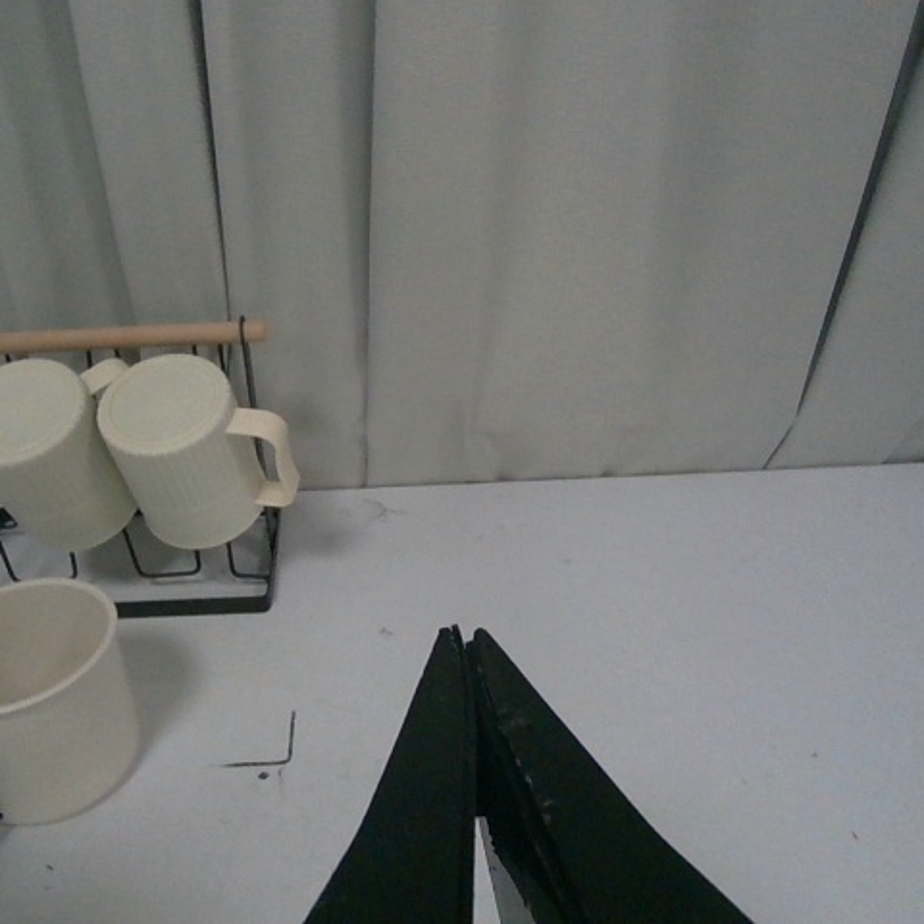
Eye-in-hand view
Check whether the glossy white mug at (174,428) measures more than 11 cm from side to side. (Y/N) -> N
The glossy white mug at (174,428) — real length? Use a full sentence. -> The longest visible dimension of the glossy white mug at (174,428) is 11.7 cm.
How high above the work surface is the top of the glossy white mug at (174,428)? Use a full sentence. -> Measured up from the work surface, the highest point of the glossy white mug at (174,428) is at 17.1 cm.
